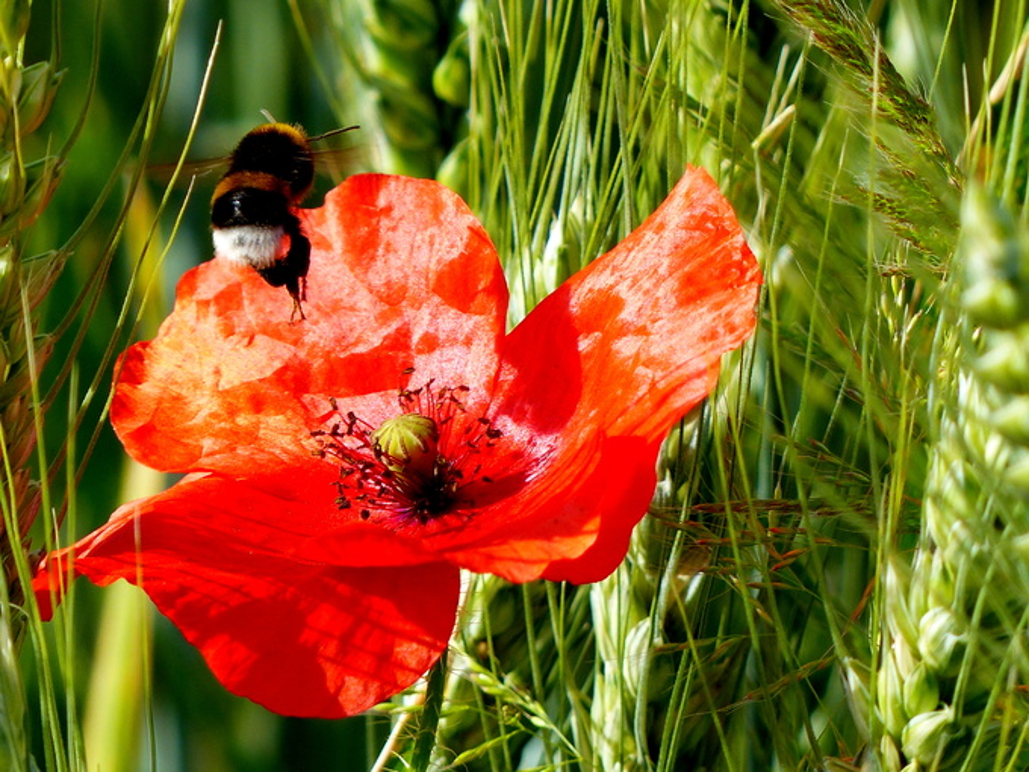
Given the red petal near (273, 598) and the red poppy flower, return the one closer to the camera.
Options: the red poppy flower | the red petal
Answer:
the red petal
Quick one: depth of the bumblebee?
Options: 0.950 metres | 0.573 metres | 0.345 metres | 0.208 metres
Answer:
0.208 metres
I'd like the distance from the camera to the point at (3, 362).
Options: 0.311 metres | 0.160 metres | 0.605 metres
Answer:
0.160 metres
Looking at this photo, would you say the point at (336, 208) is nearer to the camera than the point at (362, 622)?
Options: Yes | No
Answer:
No
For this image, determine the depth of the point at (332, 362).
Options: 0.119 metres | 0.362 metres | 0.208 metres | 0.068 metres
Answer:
0.208 metres
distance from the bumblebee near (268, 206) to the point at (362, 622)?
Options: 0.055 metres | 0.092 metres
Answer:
0.055 metres
